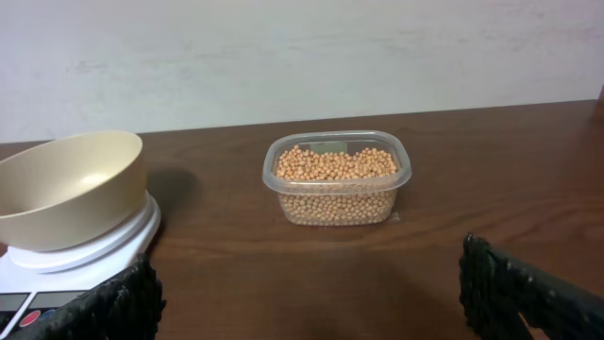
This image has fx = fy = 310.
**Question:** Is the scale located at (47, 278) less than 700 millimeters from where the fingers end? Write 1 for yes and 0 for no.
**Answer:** 1

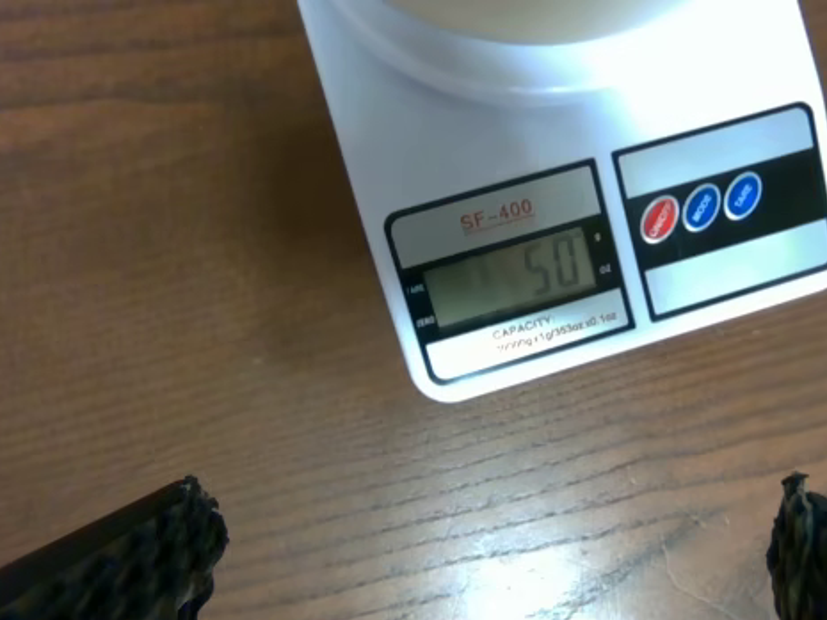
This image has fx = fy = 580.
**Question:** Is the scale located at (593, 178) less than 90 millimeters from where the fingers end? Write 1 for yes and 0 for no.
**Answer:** 0

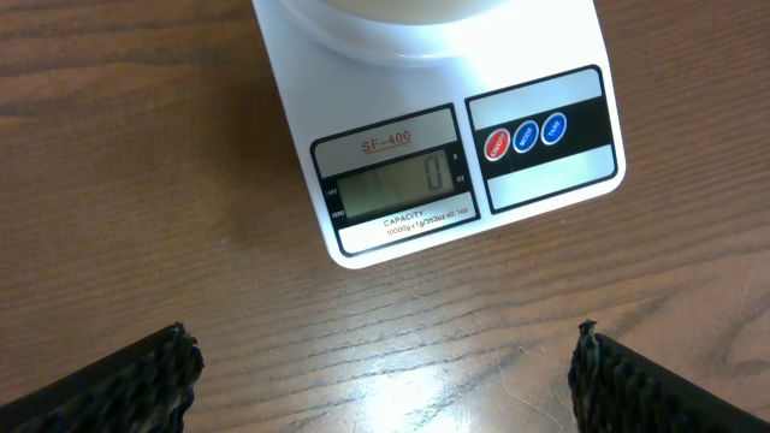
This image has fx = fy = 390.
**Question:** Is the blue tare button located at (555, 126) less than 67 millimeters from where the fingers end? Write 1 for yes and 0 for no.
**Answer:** 0

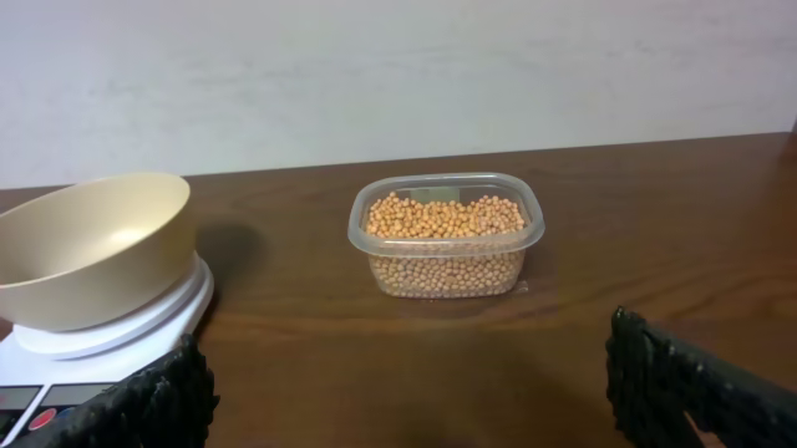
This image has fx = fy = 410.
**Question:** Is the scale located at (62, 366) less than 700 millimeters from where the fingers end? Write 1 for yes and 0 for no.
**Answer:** 1

